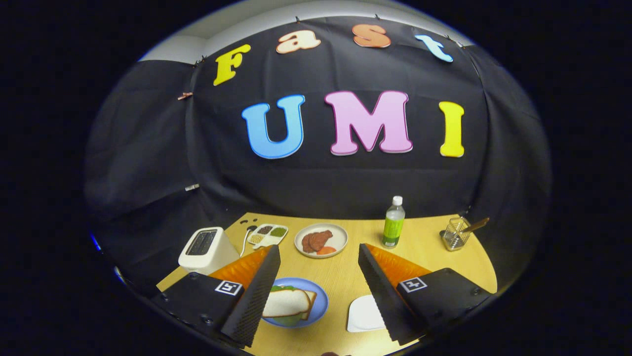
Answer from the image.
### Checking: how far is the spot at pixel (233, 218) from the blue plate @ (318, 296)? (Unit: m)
about 0.878 meters

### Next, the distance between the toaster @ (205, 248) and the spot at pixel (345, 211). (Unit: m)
about 0.636 meters

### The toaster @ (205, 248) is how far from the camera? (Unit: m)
about 0.342 meters

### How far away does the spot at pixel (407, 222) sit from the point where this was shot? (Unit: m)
about 0.646 meters

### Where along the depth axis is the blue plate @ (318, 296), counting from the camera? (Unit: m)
about 0.326 meters

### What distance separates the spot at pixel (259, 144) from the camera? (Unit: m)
about 0.745 meters

